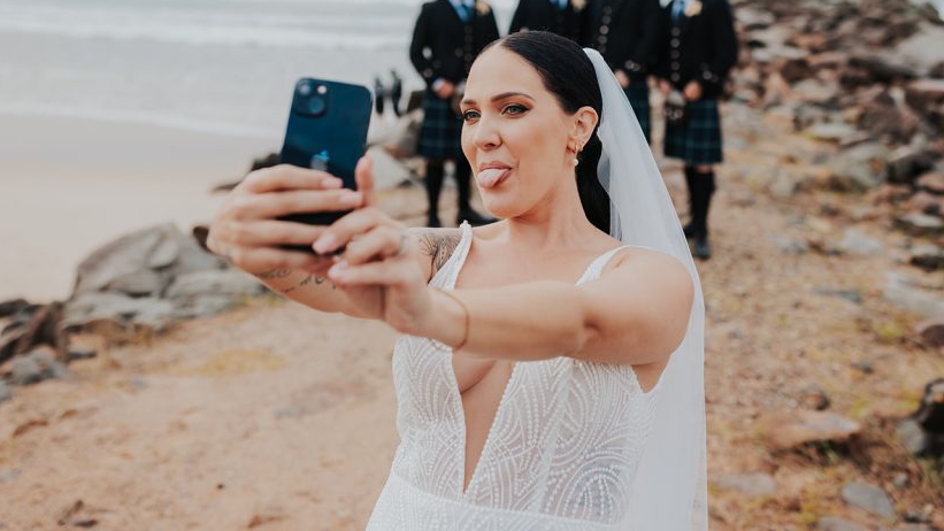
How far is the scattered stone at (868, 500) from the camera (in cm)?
417.2
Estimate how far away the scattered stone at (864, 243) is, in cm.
775.0
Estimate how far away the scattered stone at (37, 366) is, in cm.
535.9
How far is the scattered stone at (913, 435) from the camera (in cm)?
458.2
